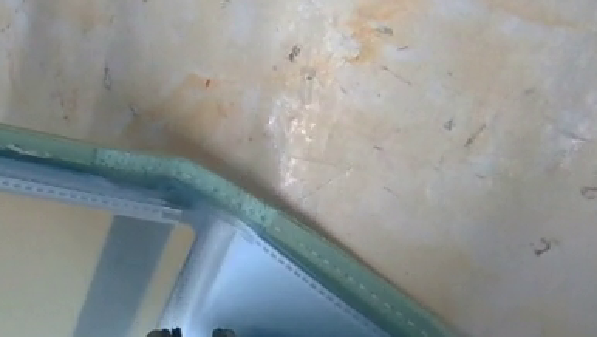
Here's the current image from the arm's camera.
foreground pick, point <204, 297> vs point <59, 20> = point <204, 297>
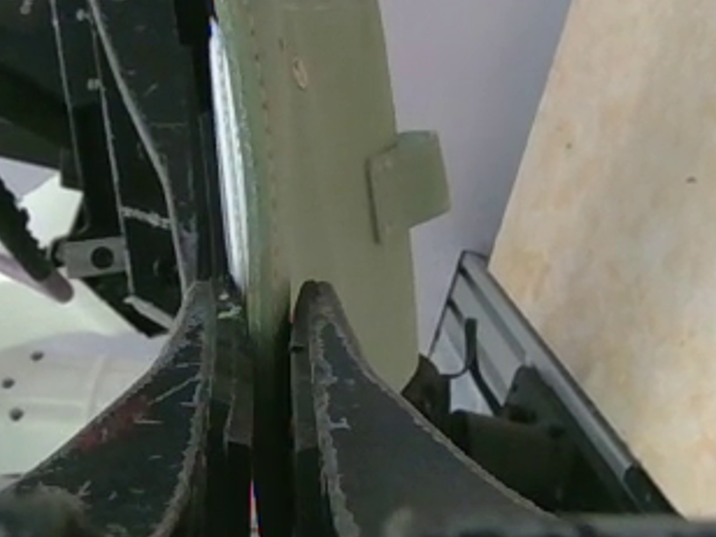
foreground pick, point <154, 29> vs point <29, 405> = point <154, 29>
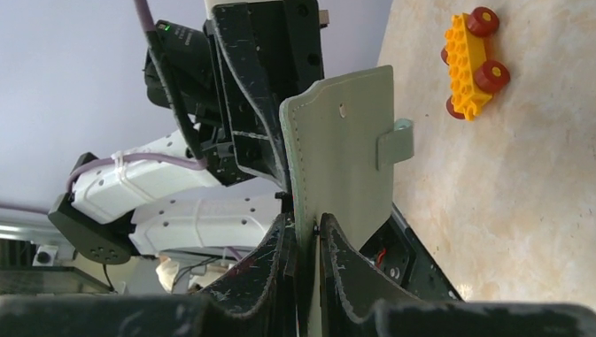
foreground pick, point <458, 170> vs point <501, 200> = point <501, 200>
